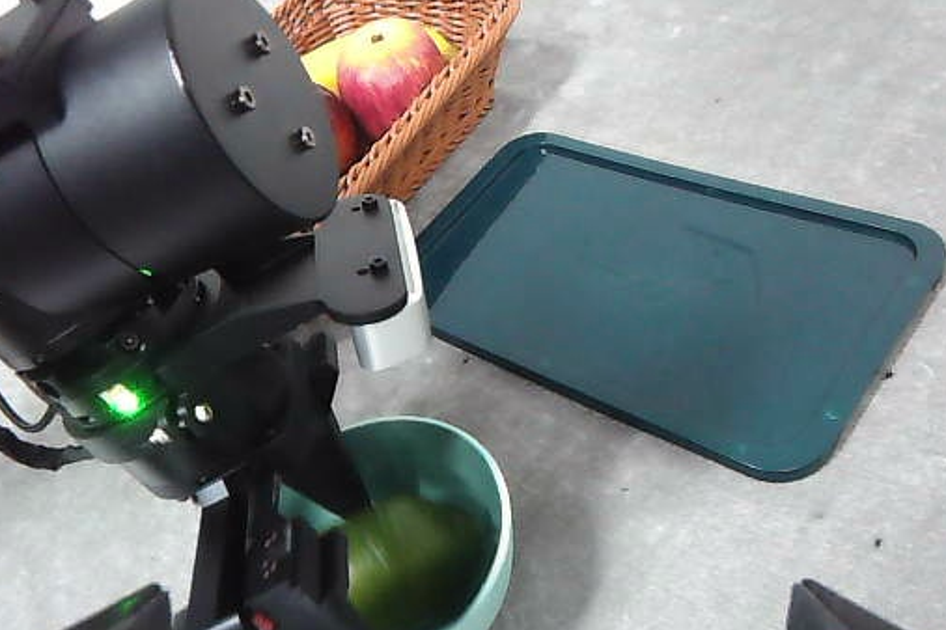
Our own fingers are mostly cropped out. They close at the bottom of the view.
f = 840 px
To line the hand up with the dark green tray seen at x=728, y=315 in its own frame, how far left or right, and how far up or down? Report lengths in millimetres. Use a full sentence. The in-plane displacement from the gripper axis to the dark green tray seen at x=728, y=315 amounts to 123 mm to the right and 37 mm down.
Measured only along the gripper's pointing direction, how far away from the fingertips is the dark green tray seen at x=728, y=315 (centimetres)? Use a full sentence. The remaining forward travel before the fingers are even with the dark green tray seen at x=728, y=315 is 30.2 cm.
